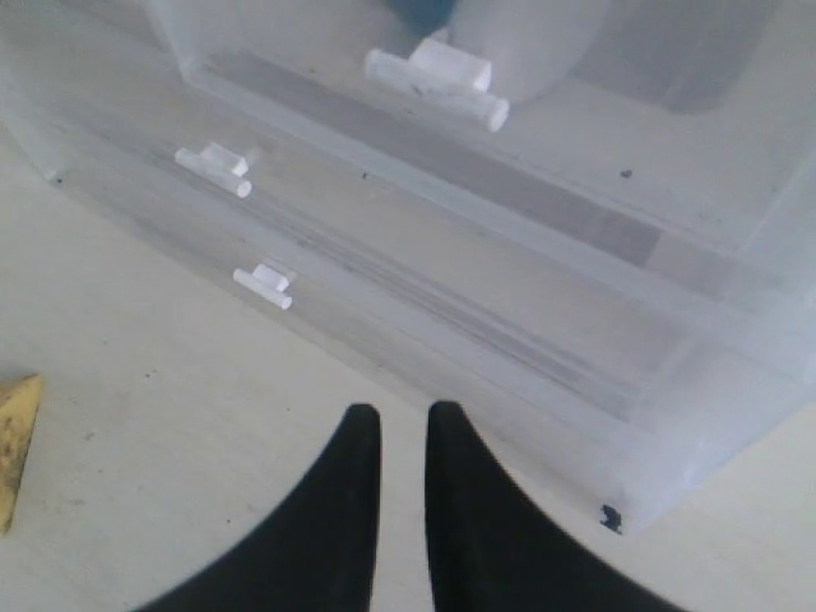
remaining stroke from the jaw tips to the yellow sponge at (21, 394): 14.2cm
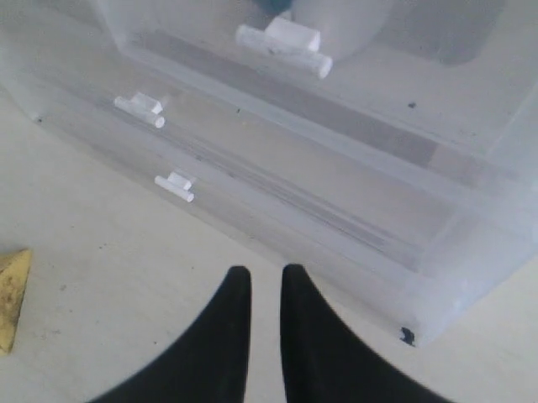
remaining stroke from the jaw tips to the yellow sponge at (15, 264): 13.9cm
